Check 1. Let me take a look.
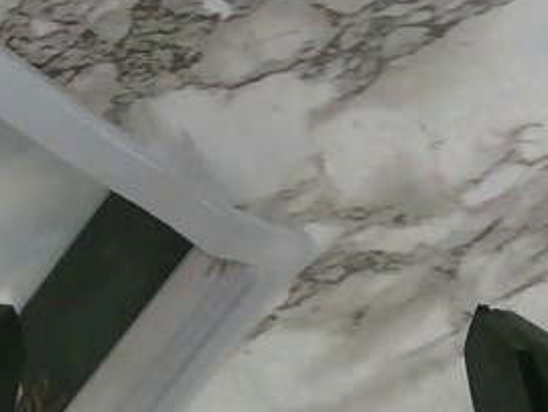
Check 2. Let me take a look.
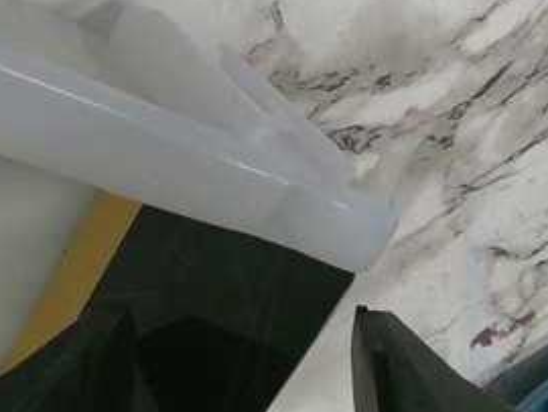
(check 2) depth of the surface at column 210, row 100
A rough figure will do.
Approx. 13 cm

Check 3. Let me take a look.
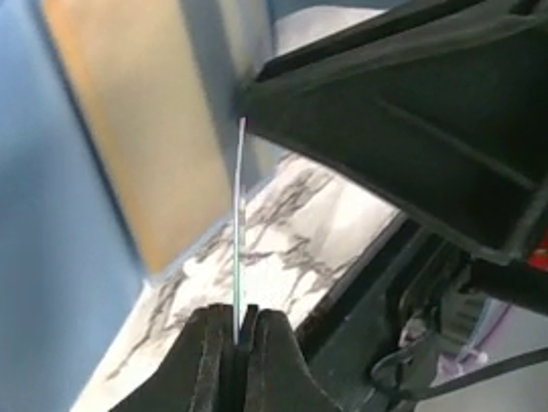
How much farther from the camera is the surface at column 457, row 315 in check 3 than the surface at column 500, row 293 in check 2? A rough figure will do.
24 cm

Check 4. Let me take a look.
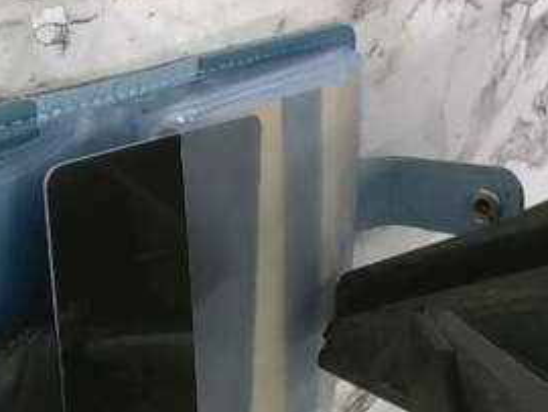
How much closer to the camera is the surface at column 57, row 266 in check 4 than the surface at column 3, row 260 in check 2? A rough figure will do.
5 cm

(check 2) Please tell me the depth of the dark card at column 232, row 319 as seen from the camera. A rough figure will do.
Approx. 13 cm

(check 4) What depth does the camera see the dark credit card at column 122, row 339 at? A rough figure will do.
Approx. 14 cm

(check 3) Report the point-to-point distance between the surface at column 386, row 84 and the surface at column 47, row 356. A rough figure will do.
Approx. 11 cm

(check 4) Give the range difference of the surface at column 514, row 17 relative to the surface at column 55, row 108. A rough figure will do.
Approx. 16 cm

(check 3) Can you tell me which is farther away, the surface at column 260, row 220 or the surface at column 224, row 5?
The surface at column 260, row 220

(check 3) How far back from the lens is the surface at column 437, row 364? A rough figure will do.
Approx. 50 cm

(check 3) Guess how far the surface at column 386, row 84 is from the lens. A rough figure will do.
Approx. 20 cm

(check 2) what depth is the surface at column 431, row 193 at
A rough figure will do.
Approx. 22 cm

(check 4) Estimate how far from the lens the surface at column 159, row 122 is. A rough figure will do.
Approx. 15 cm

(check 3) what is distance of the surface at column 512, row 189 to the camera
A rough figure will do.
Approx. 20 cm

